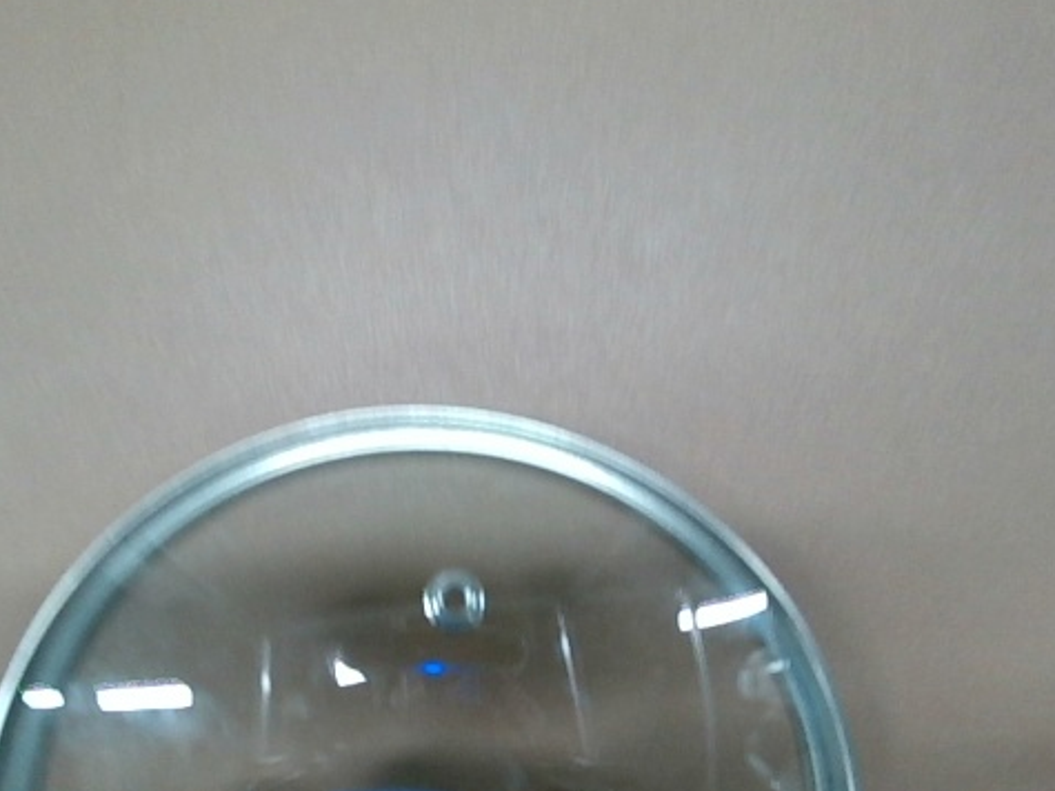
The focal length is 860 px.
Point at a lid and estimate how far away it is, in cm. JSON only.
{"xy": [456, 603], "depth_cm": 17.3}
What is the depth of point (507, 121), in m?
0.167
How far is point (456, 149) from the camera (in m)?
0.167
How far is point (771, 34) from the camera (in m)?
0.166
